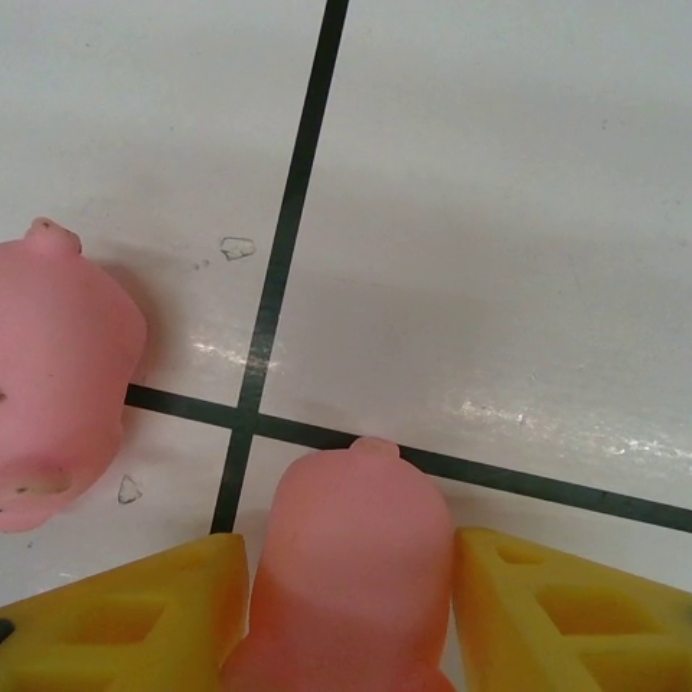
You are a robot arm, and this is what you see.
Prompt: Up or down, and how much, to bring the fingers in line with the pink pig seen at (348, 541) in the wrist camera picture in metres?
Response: up by 0.014 m

